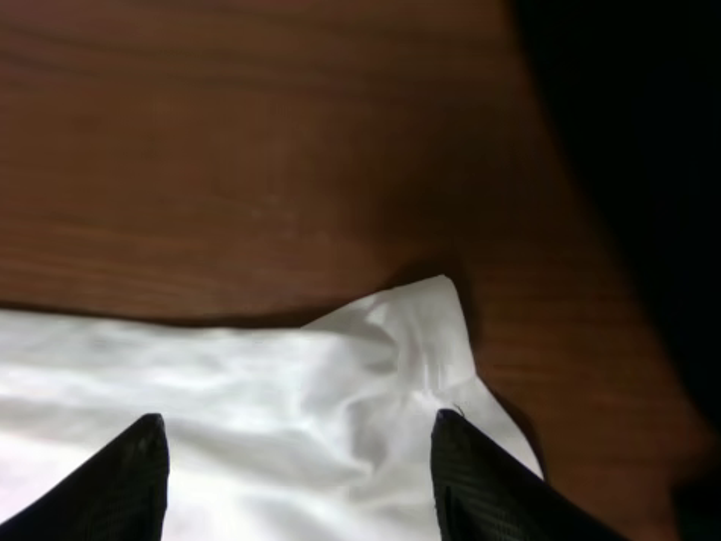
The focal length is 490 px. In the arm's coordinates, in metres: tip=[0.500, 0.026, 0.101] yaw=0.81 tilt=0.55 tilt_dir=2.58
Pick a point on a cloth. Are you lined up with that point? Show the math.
Cloth: at (295, 441)
Spot straight below the gripper: (325, 392)
Gap right in the image ≈ -0.013 m
Gap up in the image ≈ -0.022 m
Image right, in the arm's axes = (cos(yaw), sin(yaw)) = (cos(0.81), sin(0.81)) = (0.689, 0.724)
Image up, in the arm's axes = (-sin(yaw), cos(yaw)) = (-0.724, 0.689)
Move = gap right · image right + gap up · image up = -0.013 · (0.689, 0.724) + (-0.022) · (-0.724, 0.689) = (0.007, -0.025) m
New position = tip + move = (0.500, 0.026) + (0.007, -0.025) = (0.507, 0.001) m
Length of the move = √(0.007² + (-0.025)²) = 0.026 m
Lined up (within 0.02 m)? 0.026 ≥ 0.02, so no
